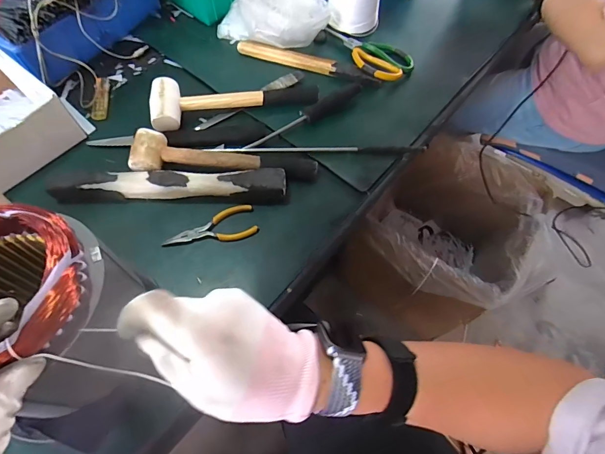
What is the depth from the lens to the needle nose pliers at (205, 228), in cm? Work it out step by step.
Edges: (161, 245), (252, 207)
Real span across the view ≈ 13.0 cm
Span in the image = √((252 - 161)² + (245 - 207)²) = 99 px
Focal length ≈ 360 px
Distance = focal length · real span / span in the image = 360 · 13.0 / 99 = 47.3 cm
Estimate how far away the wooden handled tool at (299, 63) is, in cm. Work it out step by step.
Edges: (236, 47), (376, 80)
Real span across the view ≈ 24.7 cm
Span in the image = √((376 - 236)² + (80 - 47)²) = 144 px
Distance = focal length · real span / span in the image = 360 · 24.7 / 144 = 61.8 cm
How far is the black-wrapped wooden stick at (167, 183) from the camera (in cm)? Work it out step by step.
Edges: (50, 186), (287, 186)
Real span across the view ≈ 32.2 cm
Span in the image = 287 - 50 = 237 px
Distance = focal length · real span / span in the image = 360 · 32.2 / 237 = 48.9 cm
